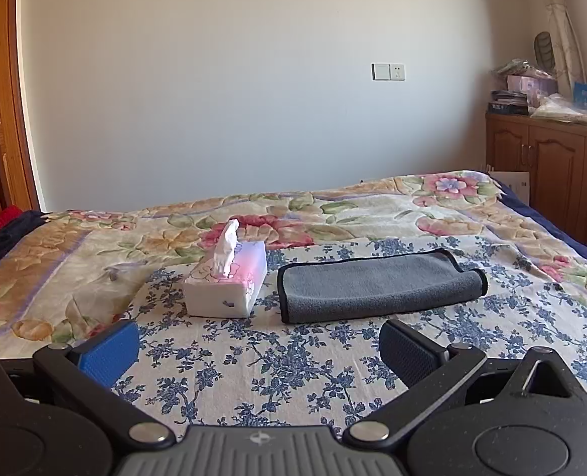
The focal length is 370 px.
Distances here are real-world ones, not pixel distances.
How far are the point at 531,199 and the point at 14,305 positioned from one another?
1.866 m

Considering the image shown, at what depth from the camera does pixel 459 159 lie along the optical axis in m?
1.808

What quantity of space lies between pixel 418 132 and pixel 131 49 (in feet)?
4.759

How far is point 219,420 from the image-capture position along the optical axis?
30.2cm

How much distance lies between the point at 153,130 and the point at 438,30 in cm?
150.3

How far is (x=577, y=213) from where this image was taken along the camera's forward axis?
1160mm

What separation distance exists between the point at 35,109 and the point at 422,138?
6.524ft

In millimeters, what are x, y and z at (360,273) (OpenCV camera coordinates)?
(102, 54, 560)

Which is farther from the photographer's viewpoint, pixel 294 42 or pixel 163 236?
pixel 294 42

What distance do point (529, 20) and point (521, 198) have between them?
1089 mm

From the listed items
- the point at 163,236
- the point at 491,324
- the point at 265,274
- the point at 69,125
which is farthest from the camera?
the point at 69,125

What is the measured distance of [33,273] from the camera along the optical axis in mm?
597

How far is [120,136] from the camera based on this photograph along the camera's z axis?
5.317ft

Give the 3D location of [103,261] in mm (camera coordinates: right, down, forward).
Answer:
(-396, 50, 712)

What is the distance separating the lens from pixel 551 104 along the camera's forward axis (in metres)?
1.227

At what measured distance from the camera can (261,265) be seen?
21.54 inches

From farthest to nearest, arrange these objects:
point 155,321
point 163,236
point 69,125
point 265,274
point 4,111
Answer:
point 69,125, point 4,111, point 163,236, point 265,274, point 155,321

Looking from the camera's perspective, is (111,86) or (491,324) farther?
(111,86)

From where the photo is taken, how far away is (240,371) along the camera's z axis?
1.216 ft

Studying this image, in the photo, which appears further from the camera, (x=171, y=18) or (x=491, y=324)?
(x=171, y=18)

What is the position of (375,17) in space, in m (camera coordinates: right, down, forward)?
(0.411, -1.050, 1.540)

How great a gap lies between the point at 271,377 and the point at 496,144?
1816 millimetres

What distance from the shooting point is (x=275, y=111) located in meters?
1.663
